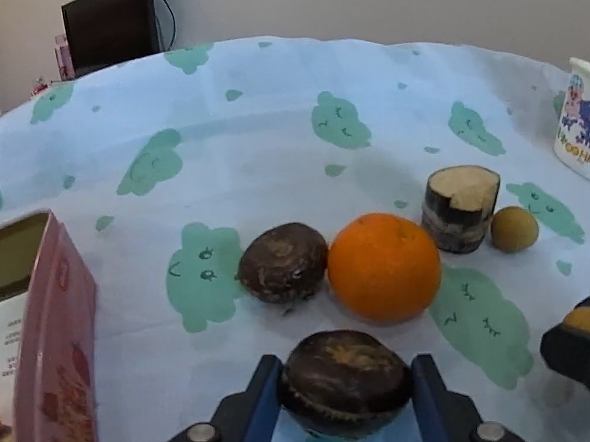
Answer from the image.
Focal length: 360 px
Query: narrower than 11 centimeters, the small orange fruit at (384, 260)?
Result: yes
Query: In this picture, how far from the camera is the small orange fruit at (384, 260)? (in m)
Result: 0.132 meters
